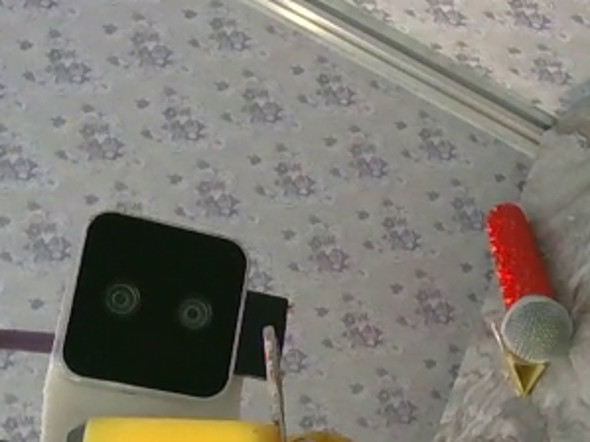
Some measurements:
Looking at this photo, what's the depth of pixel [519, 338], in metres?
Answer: 0.588 m.
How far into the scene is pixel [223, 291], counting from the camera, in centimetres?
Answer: 19.3 cm.
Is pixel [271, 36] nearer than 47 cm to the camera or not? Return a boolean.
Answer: False
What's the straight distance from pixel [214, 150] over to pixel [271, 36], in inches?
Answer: 5.9 in.
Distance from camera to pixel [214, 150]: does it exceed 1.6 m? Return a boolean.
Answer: False
